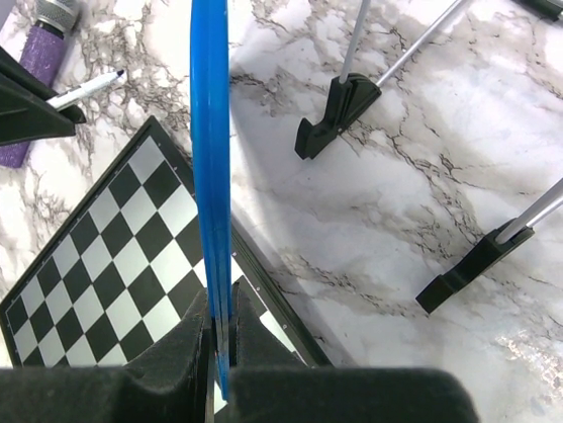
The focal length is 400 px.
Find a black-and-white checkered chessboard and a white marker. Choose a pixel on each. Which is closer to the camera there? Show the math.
Black-and-white checkered chessboard: at (116, 278), depth ~ 38.6 cm
White marker: at (103, 81), depth ~ 28.4 cm
Compare the depths: 28.4 < 38.6
Closer to the camera: white marker
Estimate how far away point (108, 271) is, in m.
0.393
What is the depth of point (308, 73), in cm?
33.5
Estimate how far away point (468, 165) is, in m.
0.263
